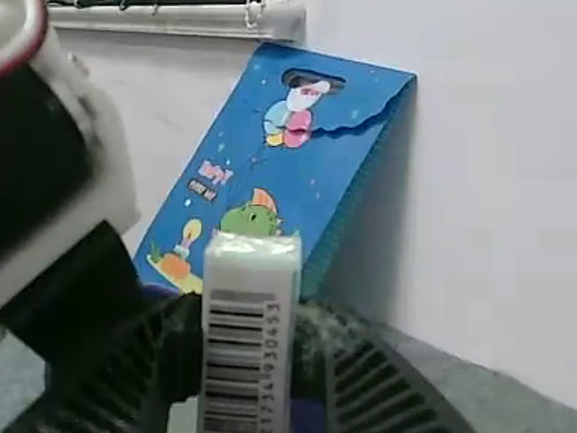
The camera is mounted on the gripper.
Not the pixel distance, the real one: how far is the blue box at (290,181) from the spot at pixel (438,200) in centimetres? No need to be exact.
My estimate is 12 cm.

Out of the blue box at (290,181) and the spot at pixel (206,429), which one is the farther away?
The blue box at (290,181) is the more distant one.

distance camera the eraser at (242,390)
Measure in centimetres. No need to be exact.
12 cm or so.

